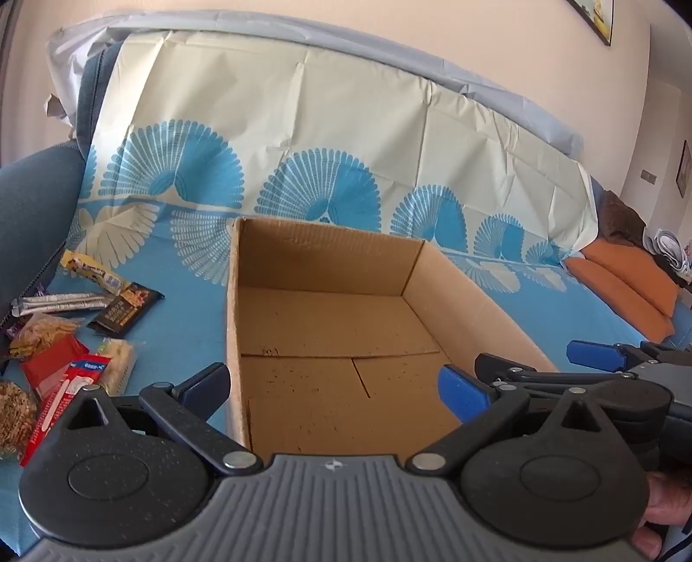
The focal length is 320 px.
Given the point at column 187, row 187 and the point at column 318, row 329, return the one farther from the camera.
The point at column 187, row 187.

Distance of the point at column 394, row 390 relative to the point at column 479, row 434, in metres? Round it.
Approximately 0.28 m.

Seen from the camera, which is farther off, the point at column 579, row 100 or the point at column 478, row 78?
The point at column 579, row 100.

Distance of the point at column 394, row 390 from the lens, in metres? Round it.
Approximately 0.34 m.

Depth of the point at column 479, row 434 from the viewer, in metres? Round it.
Approximately 0.07 m.

How much distance separates the camera from the point at column 237, row 169, in metres? Round it.
Approximately 0.53 m.

